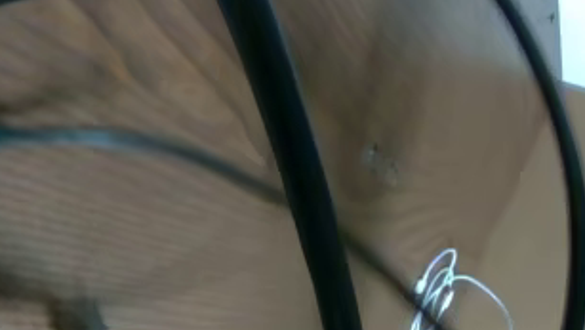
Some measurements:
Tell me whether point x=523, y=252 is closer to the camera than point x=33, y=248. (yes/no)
no
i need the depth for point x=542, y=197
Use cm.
86 cm
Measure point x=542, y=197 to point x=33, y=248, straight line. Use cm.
79 cm
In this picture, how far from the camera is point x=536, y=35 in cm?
69 cm
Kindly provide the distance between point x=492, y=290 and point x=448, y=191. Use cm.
31 cm
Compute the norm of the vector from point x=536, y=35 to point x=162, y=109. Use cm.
56 cm
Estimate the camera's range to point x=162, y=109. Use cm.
25 cm
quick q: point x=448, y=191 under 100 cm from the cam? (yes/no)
yes
